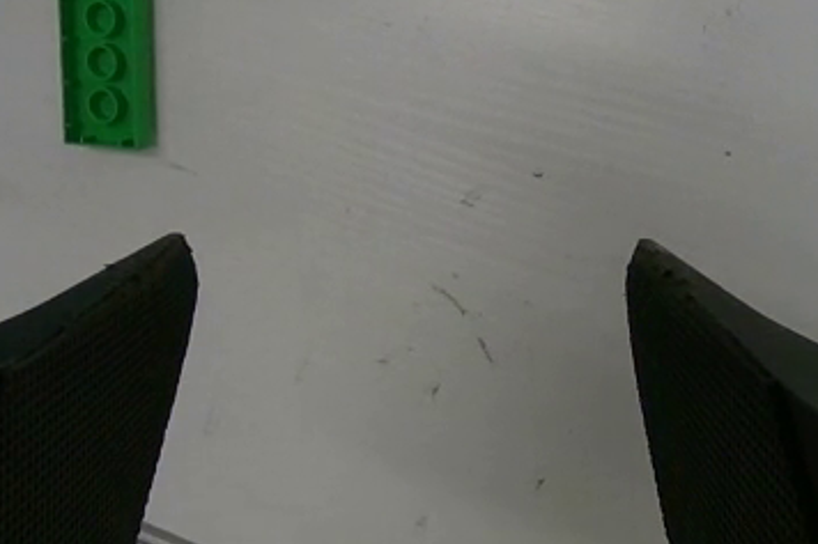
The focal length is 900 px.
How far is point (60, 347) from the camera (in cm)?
9.8
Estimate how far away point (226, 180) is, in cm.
33.9
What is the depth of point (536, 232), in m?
0.32
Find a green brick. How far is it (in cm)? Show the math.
Location: (106, 12)
Edges: (59, 62), (151, 60)
Size in the image = sqrt((151 - 59)^2 + (62 - 60)^2) = 92 px
Actual size ≈ 3.6 cm
Depth = focal length * actual size / size in the image = 900 * 3.6 / 92 = 35.2 cm
